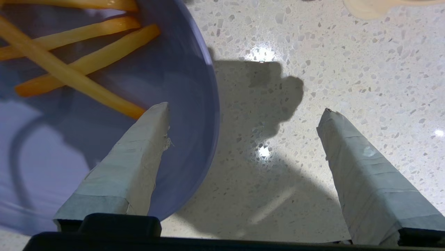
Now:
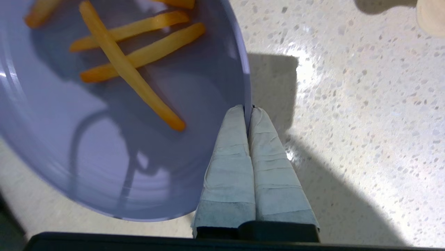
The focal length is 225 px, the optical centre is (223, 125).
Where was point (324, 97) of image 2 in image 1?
[270, 91]
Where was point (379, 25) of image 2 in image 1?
[317, 12]
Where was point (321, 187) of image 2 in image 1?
[279, 185]
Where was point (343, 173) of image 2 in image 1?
[300, 168]
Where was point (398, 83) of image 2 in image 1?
[342, 71]
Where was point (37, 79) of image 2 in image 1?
out of view
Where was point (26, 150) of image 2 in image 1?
out of view
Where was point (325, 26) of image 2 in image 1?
[262, 14]
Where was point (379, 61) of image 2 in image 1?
[321, 49]
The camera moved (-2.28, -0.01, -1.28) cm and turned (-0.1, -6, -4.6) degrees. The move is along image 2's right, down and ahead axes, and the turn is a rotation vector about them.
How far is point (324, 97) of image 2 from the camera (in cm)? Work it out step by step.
Match in image 1: (270, 91)
Lens distortion: small
With the camera's turn undone = (270, 91) rotated by (0.1, 6, 4.6) degrees = (298, 95)
Shift in x = 298 - 324 = -26 px
Pixels from centre = 298 - 223 = 75 px
Depth = (focal length · move right - pixels from centre · move ahead) / shift = (225 · (-2.28) - 75 · (-1.28)) / (-26) = (-513 - (-96)) / (-26) = -417 / (-26) = 16.0 cm
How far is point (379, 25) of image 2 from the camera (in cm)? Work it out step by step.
Match in image 1: (317, 12)
Lens distortion: small
With the camera's turn undone = (317, 12) rotated by (0.1, 6, 4.6) degrees = (356, 15)
Shift in x = 356 - 379 = -23 px
Pixels from centre = 356 - 223 = 133 px
Depth = (focal length · move right - pixels from centre · move ahead) / shift = (225 · (-2.28) - 133 · (-1.28)) / (-23) = (-513 - (-170.24)) / (-23) = -342.76 / (-23) = 14.9 cm
